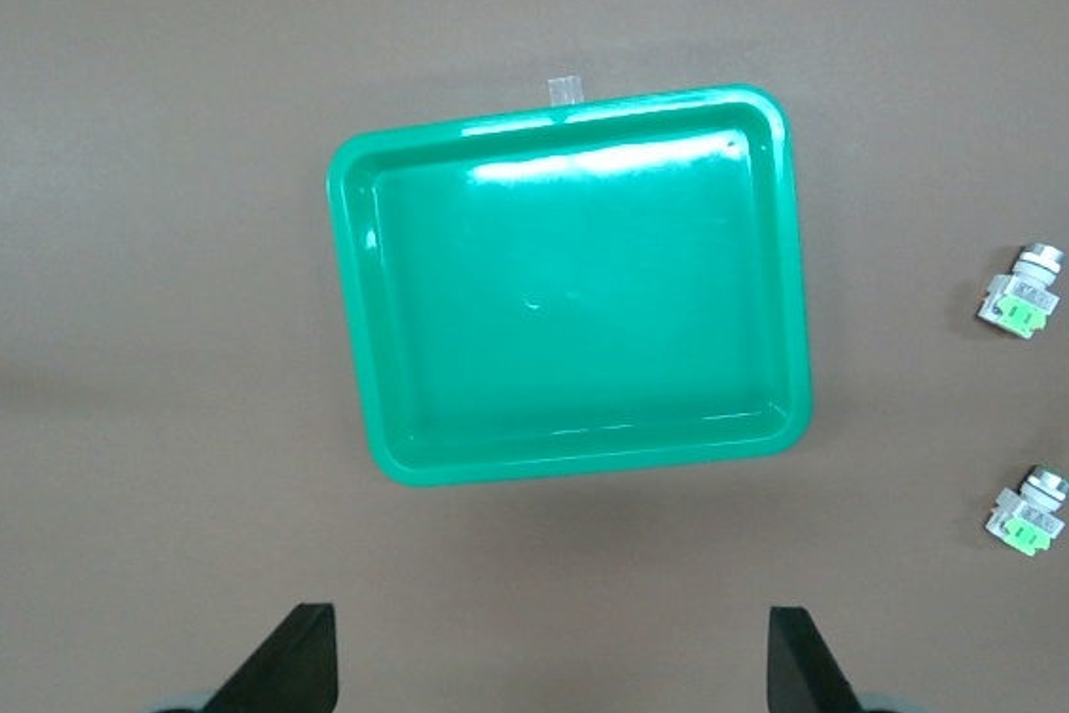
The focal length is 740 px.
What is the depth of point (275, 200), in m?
0.559
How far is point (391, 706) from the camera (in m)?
0.626
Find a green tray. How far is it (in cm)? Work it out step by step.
Position in the image: (571, 279)
Edges: (350, 316), (799, 263)
Span in pixels = sqrt((799 - 350)**2 + (316 - 263)**2) = 452 px
Physical span ~ 32.8 cm
Depth = focal length * physical span / span in pixels = 740 * 32.8 / 452 = 53.7 cm
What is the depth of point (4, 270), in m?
0.581
